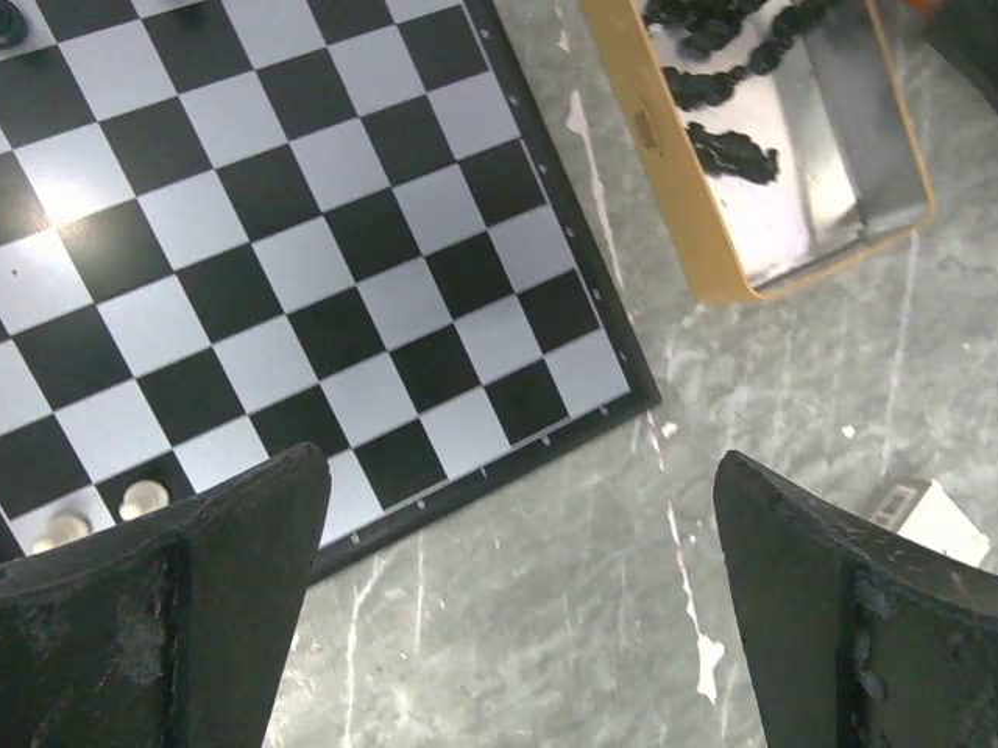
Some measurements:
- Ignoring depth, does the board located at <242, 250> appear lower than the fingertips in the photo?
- No.
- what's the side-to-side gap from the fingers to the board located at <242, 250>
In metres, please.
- 0.121 m to the left to line up with the board located at <242, 250>.
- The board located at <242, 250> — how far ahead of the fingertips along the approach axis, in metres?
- 0.134 m.
